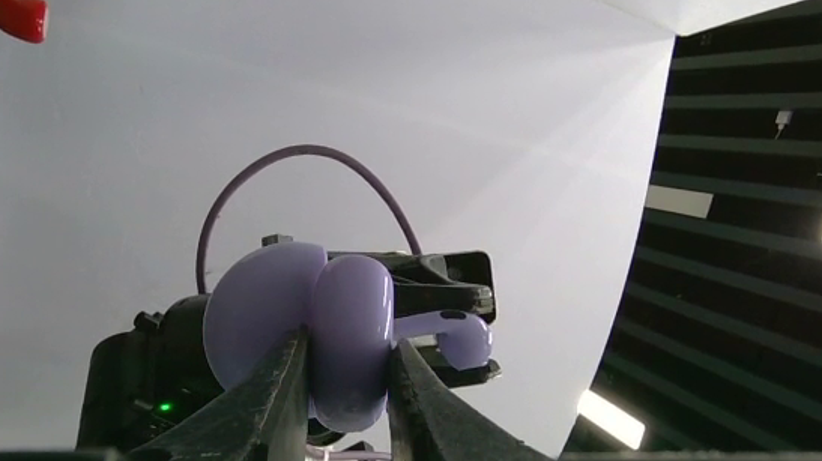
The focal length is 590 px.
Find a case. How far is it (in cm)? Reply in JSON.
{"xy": [334, 328], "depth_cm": 13.1}
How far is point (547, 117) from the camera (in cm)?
87.5
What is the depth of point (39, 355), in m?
0.735
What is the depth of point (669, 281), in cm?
218.3
